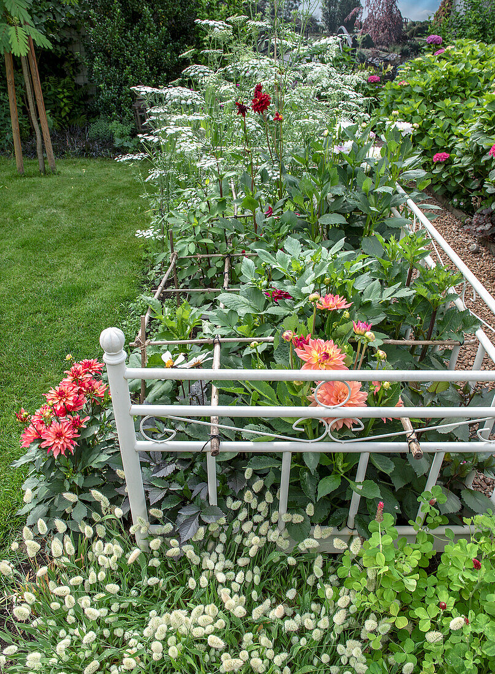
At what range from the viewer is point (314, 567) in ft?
4.46

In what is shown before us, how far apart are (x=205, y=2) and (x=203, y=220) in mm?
6512

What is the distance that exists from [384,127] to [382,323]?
2809 mm

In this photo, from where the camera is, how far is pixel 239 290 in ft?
6.90

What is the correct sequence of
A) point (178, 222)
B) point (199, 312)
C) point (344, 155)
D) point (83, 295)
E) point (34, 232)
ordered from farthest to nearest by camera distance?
point (34, 232), point (83, 295), point (178, 222), point (344, 155), point (199, 312)

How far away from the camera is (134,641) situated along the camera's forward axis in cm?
121

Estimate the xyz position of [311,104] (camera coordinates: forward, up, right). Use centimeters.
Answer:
(352, 174, 48)

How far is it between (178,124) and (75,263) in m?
1.45

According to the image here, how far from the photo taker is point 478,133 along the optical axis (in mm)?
4184

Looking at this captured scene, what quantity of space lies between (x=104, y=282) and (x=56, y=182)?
2716 mm

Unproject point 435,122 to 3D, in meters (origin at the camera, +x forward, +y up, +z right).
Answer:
(5.02, 2.29, 2.00)

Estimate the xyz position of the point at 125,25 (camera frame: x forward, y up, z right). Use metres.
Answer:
(7.14, 4.74, -1.85)

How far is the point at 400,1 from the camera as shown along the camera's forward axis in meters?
10.2

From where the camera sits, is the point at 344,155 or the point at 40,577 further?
the point at 344,155

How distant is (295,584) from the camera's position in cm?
145

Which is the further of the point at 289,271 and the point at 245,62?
the point at 245,62

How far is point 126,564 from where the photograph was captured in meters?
1.50

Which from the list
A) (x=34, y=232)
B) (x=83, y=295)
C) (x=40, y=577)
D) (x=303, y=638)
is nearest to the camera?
(x=303, y=638)

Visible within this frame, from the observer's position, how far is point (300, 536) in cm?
147

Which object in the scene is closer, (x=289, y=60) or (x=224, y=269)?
(x=224, y=269)

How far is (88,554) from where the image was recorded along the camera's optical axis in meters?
1.53

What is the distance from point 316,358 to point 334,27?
36.5 feet

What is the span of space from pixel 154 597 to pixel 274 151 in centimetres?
268
